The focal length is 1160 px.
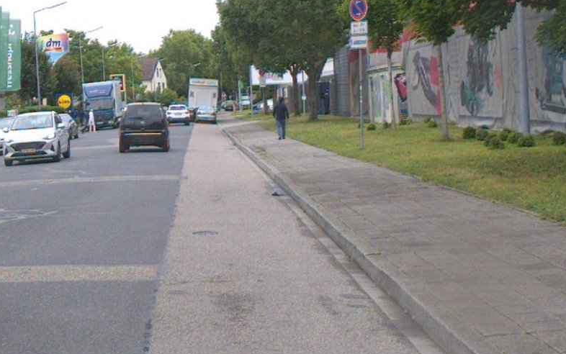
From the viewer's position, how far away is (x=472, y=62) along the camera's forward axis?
39034 mm

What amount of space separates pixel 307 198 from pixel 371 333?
32.1 ft

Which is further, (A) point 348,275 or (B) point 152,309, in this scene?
(A) point 348,275

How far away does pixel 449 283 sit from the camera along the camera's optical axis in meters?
9.27

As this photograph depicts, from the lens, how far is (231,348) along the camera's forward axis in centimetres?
739

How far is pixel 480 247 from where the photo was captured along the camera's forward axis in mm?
11113

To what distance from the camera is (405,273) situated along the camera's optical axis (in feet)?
32.6

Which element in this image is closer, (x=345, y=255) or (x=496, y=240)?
(x=496, y=240)

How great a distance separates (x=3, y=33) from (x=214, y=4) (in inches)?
472

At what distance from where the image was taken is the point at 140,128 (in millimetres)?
38204

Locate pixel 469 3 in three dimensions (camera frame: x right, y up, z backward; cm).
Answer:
(344, 309, -2211)

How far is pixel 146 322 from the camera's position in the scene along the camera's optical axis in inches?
319

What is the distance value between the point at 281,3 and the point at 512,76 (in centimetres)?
2796

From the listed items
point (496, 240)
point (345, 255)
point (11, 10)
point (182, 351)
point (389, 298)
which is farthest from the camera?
point (11, 10)

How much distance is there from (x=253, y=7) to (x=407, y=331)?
54099mm

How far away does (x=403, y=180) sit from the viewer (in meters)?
19.6

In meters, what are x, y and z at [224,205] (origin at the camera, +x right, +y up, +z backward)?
(-0.91, -0.42, -18.14)

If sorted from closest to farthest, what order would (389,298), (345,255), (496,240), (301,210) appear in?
1. (389,298)
2. (496,240)
3. (345,255)
4. (301,210)

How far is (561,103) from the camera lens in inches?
1168

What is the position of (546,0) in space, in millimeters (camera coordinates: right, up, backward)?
(4223, 2732, -19286)

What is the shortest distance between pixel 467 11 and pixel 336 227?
30.7 feet

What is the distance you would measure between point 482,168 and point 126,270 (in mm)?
10736
